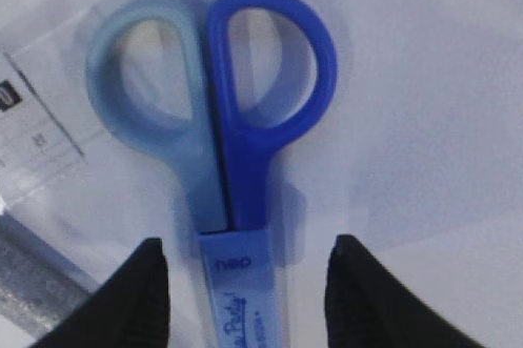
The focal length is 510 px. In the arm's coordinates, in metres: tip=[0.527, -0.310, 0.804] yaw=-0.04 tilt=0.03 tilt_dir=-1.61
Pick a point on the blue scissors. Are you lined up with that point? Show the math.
Blue scissors: at (219, 155)
Going straight down, the gripper lands at: (245, 244)
Error right in the image ≈ -0.006 m
Error up in the image ≈ 0.021 m
Image right, in the arm's axes = (cos(yaw), sin(yaw)) = (cos(-0.04), sin(-0.04)) = (0.999, -0.040)
Image up, in the arm's axes = (-sin(yaw), cos(yaw)) = (0.040, 0.999)
Move = error right × image right + error up × image up = -0.006 × (0.999, -0.040) + 0.021 × (0.040, 0.999) = (-0.005, 0.021) m
Target = tip + move = (0.527, -0.310) + (-0.005, 0.021) = (0.522, -0.289) m
Length of the move = √((-0.005)² + 0.021²) = 0.022 m
Lined up (within 0.02 m)? 0.022 ≥ 0.02, so no
